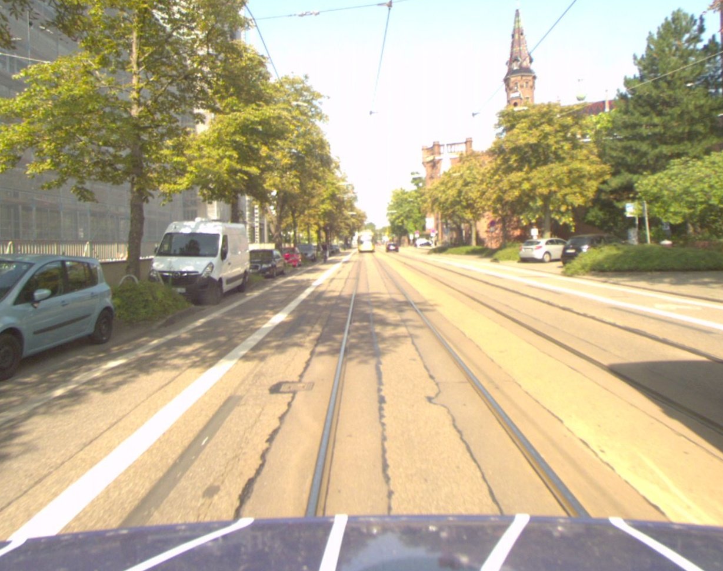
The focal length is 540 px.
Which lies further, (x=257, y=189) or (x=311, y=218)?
(x=311, y=218)

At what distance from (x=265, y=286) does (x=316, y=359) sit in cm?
1471

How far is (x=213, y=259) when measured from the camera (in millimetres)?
15239

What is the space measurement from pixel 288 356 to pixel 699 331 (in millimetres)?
6708

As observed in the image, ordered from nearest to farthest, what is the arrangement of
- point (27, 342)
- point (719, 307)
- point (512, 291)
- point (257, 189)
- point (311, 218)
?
point (27, 342)
point (719, 307)
point (512, 291)
point (257, 189)
point (311, 218)

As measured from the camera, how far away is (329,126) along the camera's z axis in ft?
102

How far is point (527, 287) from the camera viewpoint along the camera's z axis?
1731 centimetres

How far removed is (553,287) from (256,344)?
11.4 m

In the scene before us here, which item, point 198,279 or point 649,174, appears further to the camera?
point 649,174

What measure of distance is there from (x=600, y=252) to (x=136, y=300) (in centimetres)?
1802

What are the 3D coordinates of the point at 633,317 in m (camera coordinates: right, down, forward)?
(5.24, 0.59, 10.66)

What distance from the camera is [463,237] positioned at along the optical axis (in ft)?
249

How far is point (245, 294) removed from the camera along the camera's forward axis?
745 inches

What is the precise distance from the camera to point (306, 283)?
22227 mm

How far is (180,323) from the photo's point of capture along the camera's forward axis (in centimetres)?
1235

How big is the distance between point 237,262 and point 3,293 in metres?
10.5

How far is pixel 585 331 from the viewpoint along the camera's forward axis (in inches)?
365

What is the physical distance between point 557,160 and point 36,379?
35.7 m

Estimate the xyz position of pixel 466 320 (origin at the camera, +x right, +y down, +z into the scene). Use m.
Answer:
(2.03, 0.66, 10.71)

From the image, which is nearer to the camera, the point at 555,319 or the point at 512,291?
the point at 555,319

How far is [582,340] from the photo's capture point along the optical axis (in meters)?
8.56

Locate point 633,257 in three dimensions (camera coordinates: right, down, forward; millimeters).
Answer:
(10127, -1102, 20411)

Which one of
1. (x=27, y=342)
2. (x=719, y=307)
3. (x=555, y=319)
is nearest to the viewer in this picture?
(x=27, y=342)
